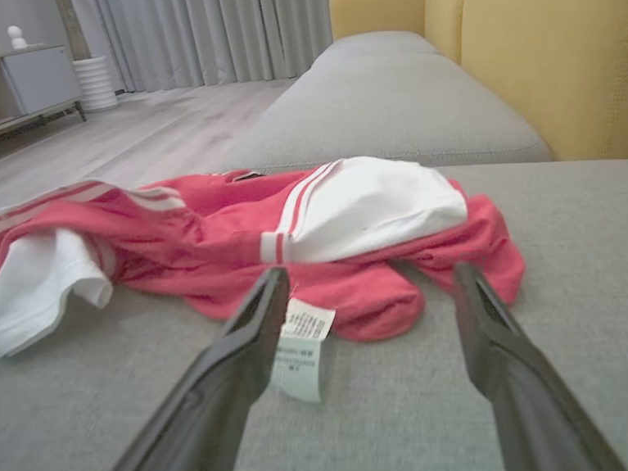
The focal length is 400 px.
**Question:** Between the spot at pixel column 606, row 57 and the spot at pixel column 51, row 144, how much farther out is the latter?
**Answer:** 201.0 cm

**Question:** Between the spot at pixel column 340, row 284 and the spot at pixel column 386, row 7, how much farther out is the latter?
**Answer:** 231.1 cm

**Question:** Between the spot at pixel column 494, row 342 and the spot at pixel column 561, row 321, how much farther out is the latter?
**Answer:** 13.1 cm

**Question:** Give an estimate of the distance between the spot at pixel column 561, row 321 and the spot at pixel column 386, row 7.
**Answer:** 278.4 cm

**Question:** How far from the camera would you say the spot at pixel column 61, row 403 is?
**Answer:** 21.9 cm

**Question:** Q: distance between the spot at pixel column 606, row 57 and the spot at pixel column 340, row 284?
**Answer:** 51.9 cm

